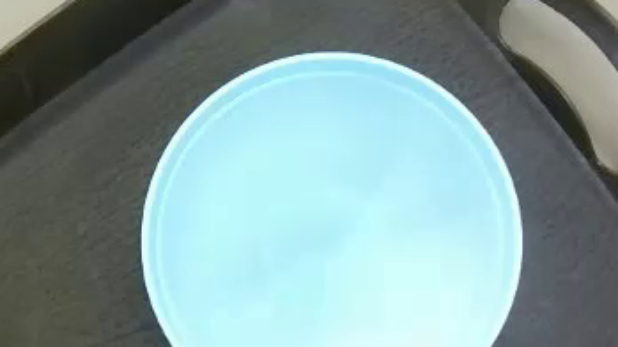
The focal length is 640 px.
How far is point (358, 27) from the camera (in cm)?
25.4
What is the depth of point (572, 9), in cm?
22.2
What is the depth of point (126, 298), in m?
0.239
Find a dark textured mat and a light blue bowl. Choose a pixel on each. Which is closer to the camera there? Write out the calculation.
Dark textured mat: at (41, 266), depth ~ 24.2 cm
Light blue bowl: at (333, 239), depth ~ 18.7 cm
Depths: 18.7 < 24.2
Answer: light blue bowl
